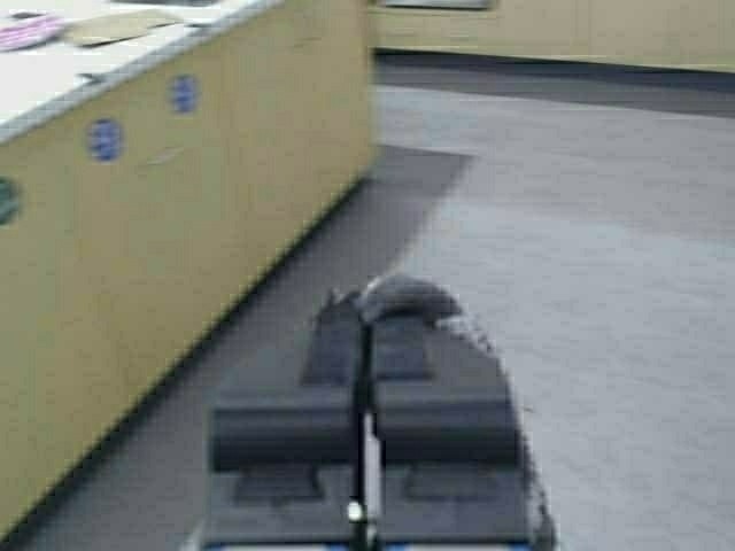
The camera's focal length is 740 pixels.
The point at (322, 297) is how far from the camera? Close to 213.0 cm.
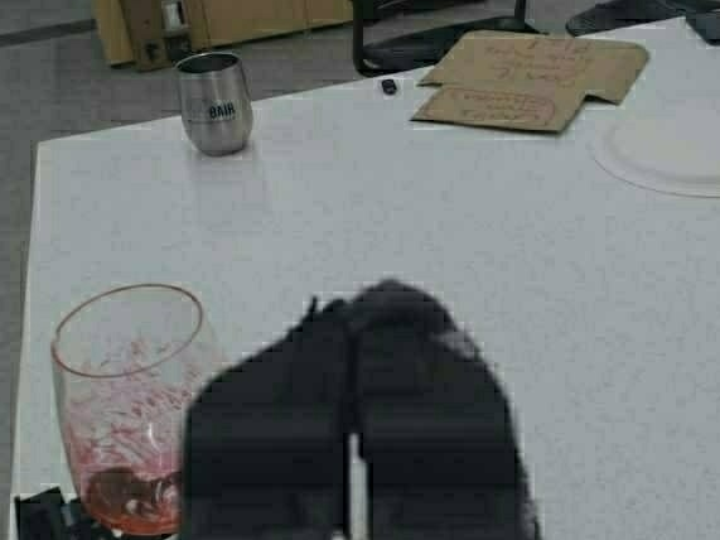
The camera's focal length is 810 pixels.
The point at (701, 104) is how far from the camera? Close to 91.6 cm.
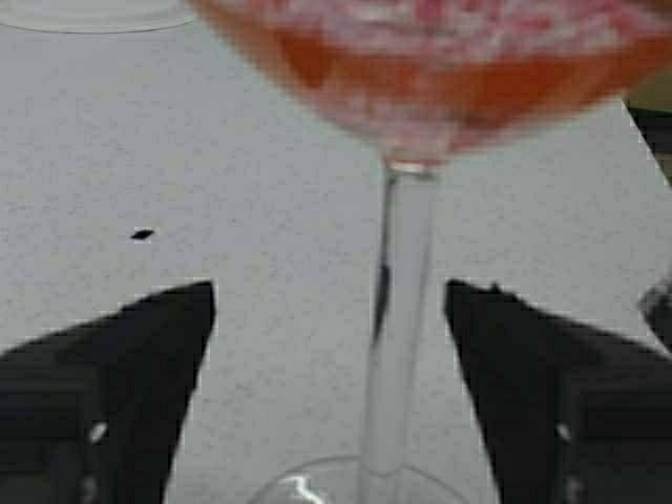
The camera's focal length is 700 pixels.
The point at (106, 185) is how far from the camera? Close to 30.8 cm.
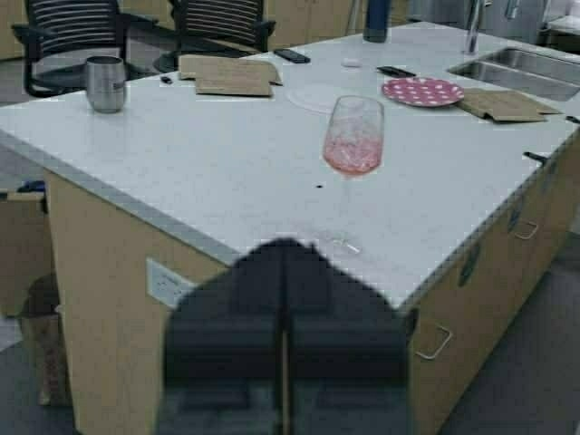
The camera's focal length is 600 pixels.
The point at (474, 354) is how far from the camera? Close to 159.1 cm.
